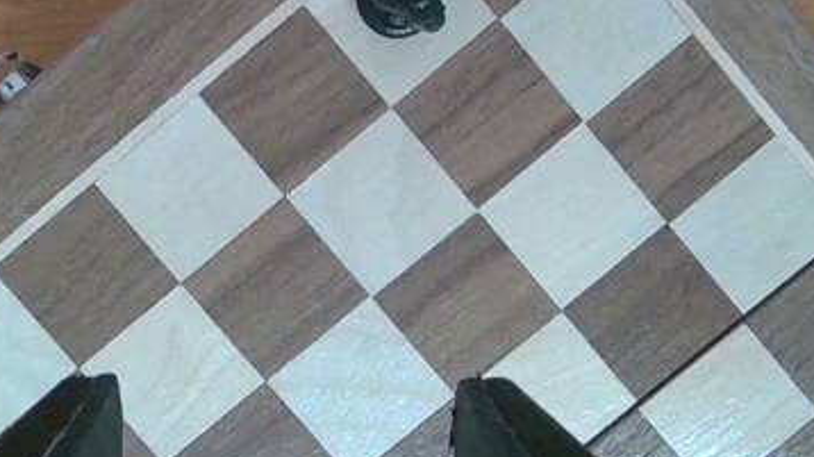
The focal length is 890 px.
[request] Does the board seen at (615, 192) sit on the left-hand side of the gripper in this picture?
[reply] no
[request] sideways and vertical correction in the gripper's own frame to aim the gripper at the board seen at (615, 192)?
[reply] right 72 mm; down 28 mm
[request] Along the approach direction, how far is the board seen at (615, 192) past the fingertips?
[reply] 100 mm
